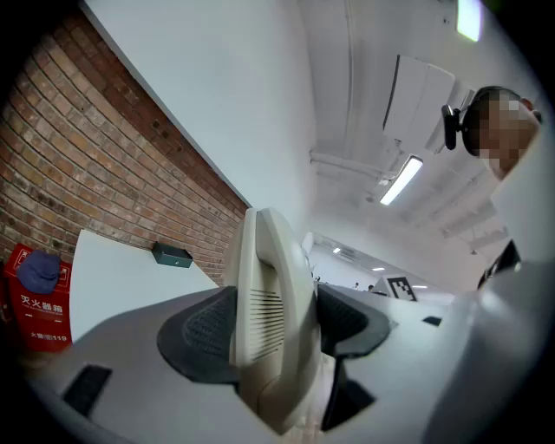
From the lens, pixel [251, 280] is about 3.4 in away.
In this photo, of pixel [186, 157] and pixel [329, 116], the one closer to the camera is pixel [186, 157].
Compared with pixel [256, 298], pixel [362, 191] is farther from the lens by 96.8 in.
From the lens, pixel [288, 114] is about 43.2 in away.
